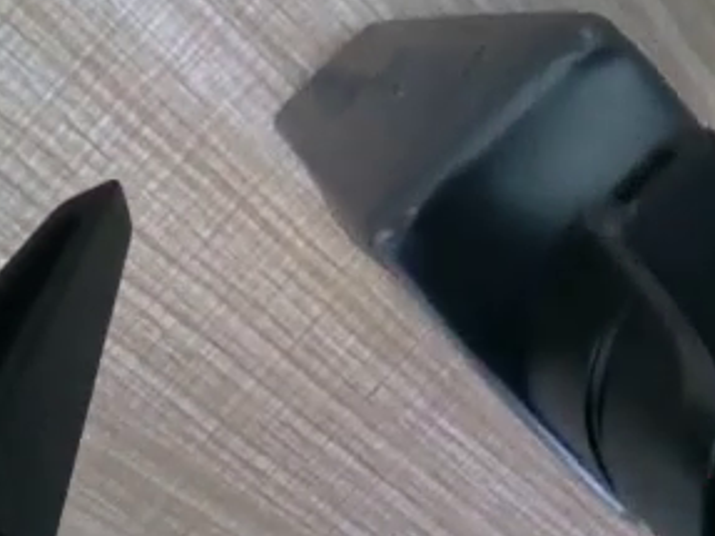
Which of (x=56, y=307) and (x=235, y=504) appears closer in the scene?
(x=56, y=307)

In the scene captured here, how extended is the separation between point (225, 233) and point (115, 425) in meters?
0.05

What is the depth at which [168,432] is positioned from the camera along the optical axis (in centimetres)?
19.1

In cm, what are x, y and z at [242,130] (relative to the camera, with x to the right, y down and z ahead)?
(-2.5, -3.0, 17.6)

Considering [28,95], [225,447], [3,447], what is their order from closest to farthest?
[3,447], [28,95], [225,447]

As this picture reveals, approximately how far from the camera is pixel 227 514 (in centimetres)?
20.1

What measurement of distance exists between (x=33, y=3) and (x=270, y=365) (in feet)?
0.30

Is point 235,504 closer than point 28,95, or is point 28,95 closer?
point 28,95

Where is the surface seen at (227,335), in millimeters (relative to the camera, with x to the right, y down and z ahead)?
(-30, 15, 188)

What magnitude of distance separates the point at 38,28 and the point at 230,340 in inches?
3.06

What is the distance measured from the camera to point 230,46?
0.17 m

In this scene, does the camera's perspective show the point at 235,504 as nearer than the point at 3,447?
No

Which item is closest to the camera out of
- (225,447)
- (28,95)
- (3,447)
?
(3,447)

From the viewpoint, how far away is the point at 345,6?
174 mm

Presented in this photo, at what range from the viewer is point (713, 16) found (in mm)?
195

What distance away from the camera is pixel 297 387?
7.70 inches

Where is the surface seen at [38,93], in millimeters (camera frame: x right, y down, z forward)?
(-65, -36, 165)

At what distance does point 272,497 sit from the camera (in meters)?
0.20

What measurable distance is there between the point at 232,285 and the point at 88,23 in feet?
0.21

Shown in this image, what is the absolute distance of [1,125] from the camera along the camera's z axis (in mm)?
165

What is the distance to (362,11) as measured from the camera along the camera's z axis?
175mm

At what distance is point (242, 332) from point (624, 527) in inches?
4.96
